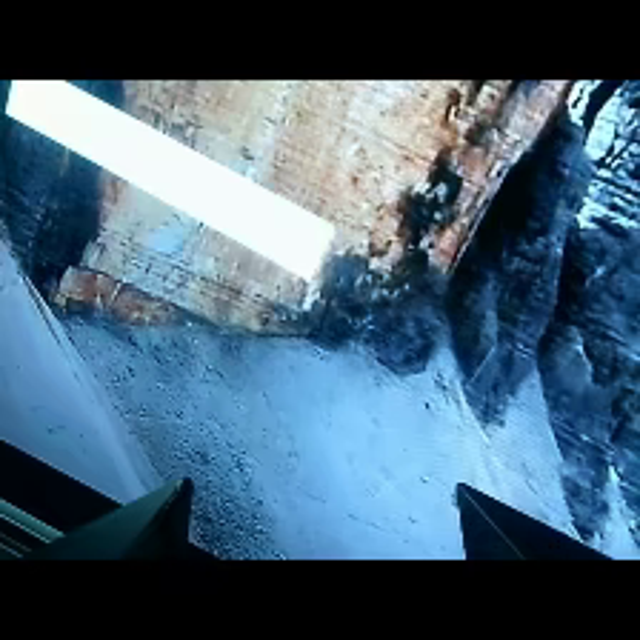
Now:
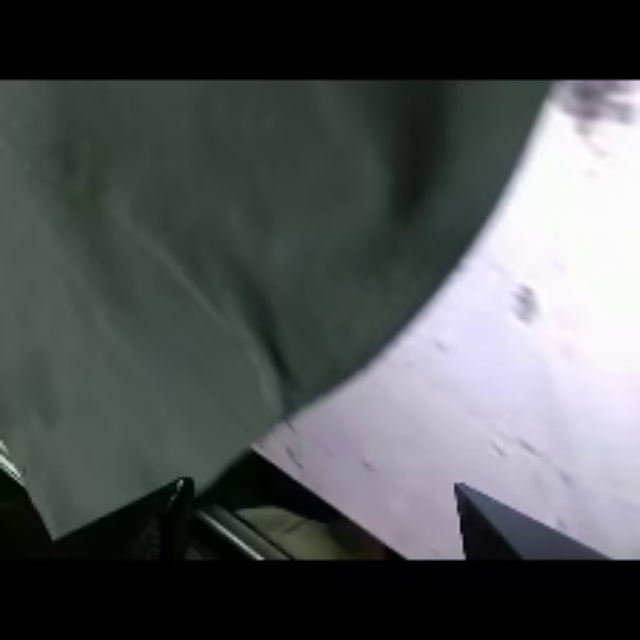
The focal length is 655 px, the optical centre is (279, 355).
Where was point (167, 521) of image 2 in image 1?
on the gripper
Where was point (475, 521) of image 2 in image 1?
on the gripper
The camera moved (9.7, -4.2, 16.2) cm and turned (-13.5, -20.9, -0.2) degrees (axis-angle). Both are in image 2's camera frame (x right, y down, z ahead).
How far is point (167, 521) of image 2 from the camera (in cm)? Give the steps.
Same point in image 1: it moves with the camera, so can't triangulate
Estimated depth ≈ 17.1 cm
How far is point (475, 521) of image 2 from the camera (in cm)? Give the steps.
Same point in image 1: it moves with the camera, so can't triangulate
Estimated depth ≈ 17.2 cm
